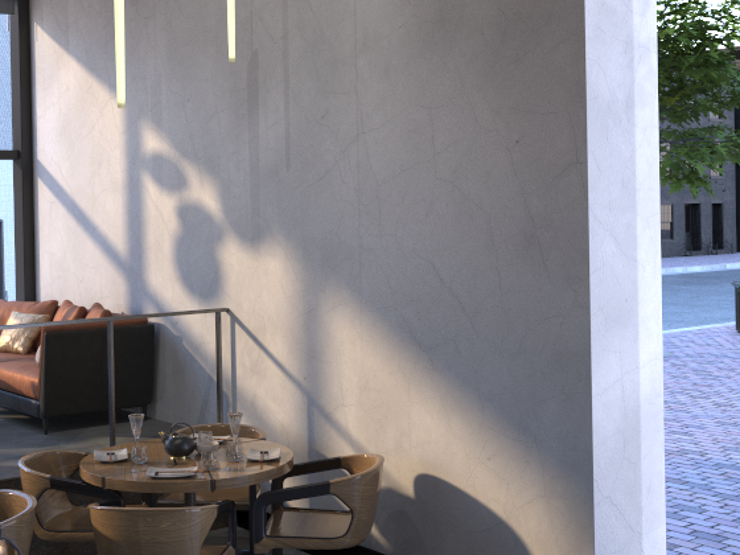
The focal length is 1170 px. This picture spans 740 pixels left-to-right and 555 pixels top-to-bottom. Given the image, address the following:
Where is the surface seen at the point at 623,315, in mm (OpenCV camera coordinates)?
(1140, 167, 5357)

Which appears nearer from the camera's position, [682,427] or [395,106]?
[395,106]

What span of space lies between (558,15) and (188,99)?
332 centimetres

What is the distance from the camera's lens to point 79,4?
9087 mm

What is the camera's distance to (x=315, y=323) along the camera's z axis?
22.4ft

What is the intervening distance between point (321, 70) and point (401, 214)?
1.07 metres

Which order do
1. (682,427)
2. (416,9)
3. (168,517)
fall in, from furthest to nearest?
1. (682,427)
2. (416,9)
3. (168,517)

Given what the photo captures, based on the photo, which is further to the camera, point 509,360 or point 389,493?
point 389,493

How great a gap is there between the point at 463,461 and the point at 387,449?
590 millimetres

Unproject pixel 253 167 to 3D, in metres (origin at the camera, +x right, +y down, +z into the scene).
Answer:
(-0.73, -0.69, 7.26)

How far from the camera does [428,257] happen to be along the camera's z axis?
6.03 metres

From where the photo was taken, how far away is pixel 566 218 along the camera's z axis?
5.29 m

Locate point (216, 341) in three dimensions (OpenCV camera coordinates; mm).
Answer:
(-995, 412, 7565)

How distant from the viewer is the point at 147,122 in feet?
27.3

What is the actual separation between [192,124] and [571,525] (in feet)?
12.7

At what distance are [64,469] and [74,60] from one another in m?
4.03

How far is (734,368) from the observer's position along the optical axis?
14731 millimetres

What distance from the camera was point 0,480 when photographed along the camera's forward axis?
6.59m

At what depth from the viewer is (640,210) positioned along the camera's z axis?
5.41 m

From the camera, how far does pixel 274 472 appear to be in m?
5.82

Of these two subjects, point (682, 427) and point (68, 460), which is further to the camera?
point (682, 427)

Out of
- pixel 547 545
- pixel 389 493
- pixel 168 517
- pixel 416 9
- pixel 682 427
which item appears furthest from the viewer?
pixel 682 427

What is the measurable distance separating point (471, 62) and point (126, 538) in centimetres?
274
